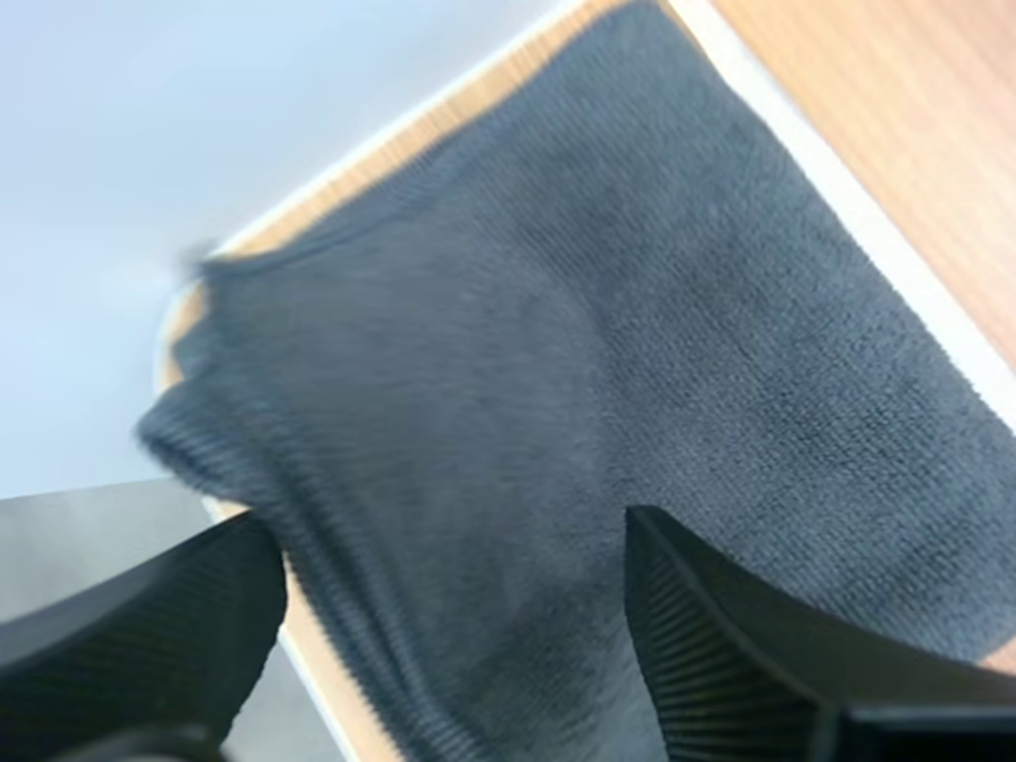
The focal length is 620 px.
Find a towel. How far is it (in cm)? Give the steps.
Position in the image: (540, 383)
Edge pixels: (345, 661), (861, 250)
Span in the image = √((861 − 345)² + (661 − 250)²) = 660 px
Physical span ≈ 22.7 cm
Distance = focal length × physical span ÷ span in the image = 620 × 22.7 ÷ 660 = 21.3 cm
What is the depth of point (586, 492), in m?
0.210
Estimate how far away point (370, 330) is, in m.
0.228
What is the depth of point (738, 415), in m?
0.203
